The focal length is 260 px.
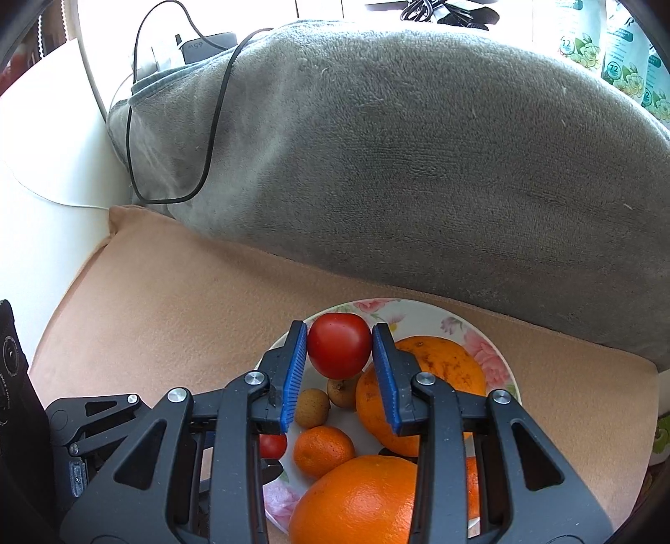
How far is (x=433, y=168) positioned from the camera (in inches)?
4.03

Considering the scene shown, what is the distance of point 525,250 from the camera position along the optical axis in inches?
4.33

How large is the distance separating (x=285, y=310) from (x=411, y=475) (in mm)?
160

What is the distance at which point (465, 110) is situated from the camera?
0.078 m

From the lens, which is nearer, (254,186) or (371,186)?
(371,186)

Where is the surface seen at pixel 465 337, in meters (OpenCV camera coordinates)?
(0.085, 0.048, 0.151)

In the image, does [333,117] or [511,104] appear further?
[333,117]

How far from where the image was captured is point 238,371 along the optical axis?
18.2 cm

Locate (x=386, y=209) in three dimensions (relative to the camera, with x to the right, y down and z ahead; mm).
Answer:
(26, -28, 129)

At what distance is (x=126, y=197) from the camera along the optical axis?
1.108ft

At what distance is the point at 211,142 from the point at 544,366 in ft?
0.950

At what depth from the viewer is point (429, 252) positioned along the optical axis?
141 millimetres

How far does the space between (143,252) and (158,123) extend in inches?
8.20

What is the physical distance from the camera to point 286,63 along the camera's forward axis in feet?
0.326

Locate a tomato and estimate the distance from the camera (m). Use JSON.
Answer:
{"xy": [339, 345], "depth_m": 0.111}

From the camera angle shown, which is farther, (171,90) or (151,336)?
(151,336)

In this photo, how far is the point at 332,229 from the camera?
15.4 centimetres

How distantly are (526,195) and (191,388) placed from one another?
0.861 feet
